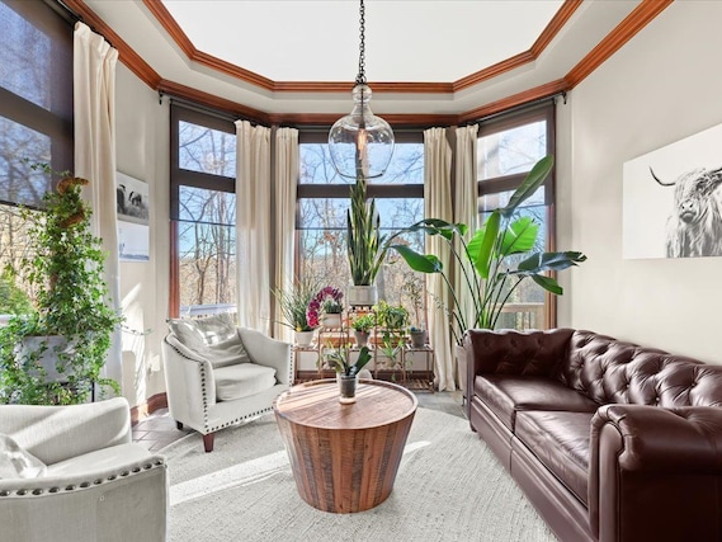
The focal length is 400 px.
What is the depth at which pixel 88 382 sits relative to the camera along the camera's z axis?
7.79ft

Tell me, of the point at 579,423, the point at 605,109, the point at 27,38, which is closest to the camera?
the point at 579,423

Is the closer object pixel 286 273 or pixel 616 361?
pixel 616 361

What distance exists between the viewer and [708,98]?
222cm

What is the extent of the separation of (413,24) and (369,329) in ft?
9.05

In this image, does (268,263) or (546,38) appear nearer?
(546,38)

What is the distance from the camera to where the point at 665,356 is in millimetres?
2263

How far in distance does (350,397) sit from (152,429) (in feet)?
6.05

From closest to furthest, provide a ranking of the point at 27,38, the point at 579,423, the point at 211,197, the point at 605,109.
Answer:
the point at 579,423
the point at 27,38
the point at 605,109
the point at 211,197

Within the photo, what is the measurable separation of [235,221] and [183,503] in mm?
2867

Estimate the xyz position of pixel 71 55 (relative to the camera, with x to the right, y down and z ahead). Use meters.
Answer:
(-2.01, -1.50, 2.79)

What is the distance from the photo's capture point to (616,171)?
3048 mm

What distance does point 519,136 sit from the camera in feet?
13.7

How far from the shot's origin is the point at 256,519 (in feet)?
6.68

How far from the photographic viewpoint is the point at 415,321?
459 centimetres

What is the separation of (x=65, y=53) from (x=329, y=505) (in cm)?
333

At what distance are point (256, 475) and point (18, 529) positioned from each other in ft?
5.14

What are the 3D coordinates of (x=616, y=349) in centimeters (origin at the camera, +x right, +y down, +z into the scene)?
(164, 50, 257)

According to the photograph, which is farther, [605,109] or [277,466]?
[605,109]

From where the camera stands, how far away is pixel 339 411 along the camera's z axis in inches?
88.4

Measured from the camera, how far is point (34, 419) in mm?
1678

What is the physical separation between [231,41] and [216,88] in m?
0.73

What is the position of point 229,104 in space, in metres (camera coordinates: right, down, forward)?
(-1.39, -1.75, 4.22)
